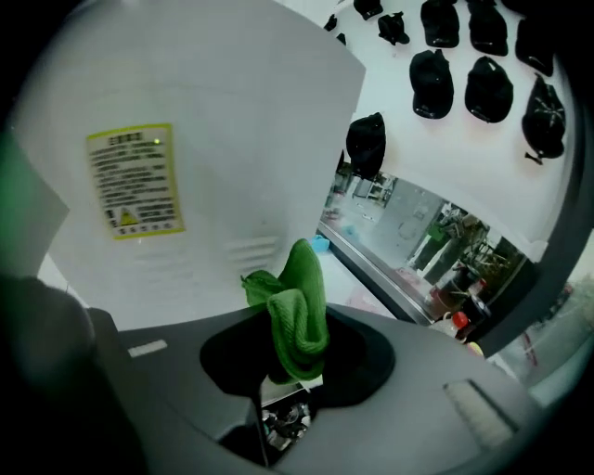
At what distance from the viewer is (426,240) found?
1.347 feet

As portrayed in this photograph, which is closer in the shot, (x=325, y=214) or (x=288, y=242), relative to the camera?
(x=288, y=242)

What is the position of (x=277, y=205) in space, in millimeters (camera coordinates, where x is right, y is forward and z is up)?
(-18, 110, 22)

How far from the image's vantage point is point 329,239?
633mm

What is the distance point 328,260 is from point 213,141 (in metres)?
0.544

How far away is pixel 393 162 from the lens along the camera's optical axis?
0.403m

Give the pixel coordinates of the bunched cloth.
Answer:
(294,310)

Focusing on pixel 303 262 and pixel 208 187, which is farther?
pixel 303 262

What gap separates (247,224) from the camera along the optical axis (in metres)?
0.105

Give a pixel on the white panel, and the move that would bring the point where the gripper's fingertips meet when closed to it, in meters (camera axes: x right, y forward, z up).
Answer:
[242,139], offset (-0.026, -0.036, 0.108)

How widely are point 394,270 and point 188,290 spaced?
0.661 meters

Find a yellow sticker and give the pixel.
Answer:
(135, 180)

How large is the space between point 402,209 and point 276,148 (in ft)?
1.912

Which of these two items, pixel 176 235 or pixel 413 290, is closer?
pixel 176 235

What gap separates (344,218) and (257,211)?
2.389ft

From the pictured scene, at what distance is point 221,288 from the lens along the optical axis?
0.129 meters

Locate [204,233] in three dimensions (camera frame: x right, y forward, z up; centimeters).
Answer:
(-6.8, 9.0, 0.0)

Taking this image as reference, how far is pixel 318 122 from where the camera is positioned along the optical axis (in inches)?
3.39

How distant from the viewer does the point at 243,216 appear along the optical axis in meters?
0.100

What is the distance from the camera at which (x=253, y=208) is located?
10.1 cm
